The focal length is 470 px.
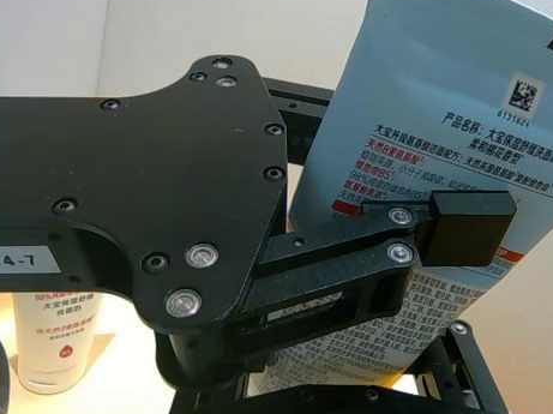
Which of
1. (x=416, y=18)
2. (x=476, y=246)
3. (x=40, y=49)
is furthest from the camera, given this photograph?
(x=40, y=49)

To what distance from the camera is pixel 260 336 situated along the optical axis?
9.4 cm

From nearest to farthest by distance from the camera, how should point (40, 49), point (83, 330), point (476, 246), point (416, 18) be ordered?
1. point (416, 18)
2. point (476, 246)
3. point (83, 330)
4. point (40, 49)

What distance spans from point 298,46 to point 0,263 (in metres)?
0.413

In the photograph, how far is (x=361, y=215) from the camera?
0.102m

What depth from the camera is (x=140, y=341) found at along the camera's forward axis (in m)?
0.414

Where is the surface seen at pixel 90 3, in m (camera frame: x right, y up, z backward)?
(-0.237, 0.261, -0.603)

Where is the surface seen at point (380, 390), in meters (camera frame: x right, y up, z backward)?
(0.027, -0.047, -0.121)

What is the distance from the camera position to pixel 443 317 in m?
0.127

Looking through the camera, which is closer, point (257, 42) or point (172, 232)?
point (172, 232)

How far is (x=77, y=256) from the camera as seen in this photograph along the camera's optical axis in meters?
0.101

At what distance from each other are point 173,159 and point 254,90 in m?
0.036

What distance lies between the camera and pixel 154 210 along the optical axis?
96 mm

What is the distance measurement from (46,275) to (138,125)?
0.132 feet

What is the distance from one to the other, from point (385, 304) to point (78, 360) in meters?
0.318

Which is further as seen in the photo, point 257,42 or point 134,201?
point 257,42

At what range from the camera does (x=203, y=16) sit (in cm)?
55.2

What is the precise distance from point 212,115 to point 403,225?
0.055 meters

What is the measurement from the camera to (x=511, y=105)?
0.298 ft

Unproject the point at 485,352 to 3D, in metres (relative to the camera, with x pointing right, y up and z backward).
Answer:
(0.177, -0.123, -0.394)

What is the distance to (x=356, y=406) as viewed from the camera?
0.118 metres

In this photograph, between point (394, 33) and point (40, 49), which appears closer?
point (394, 33)
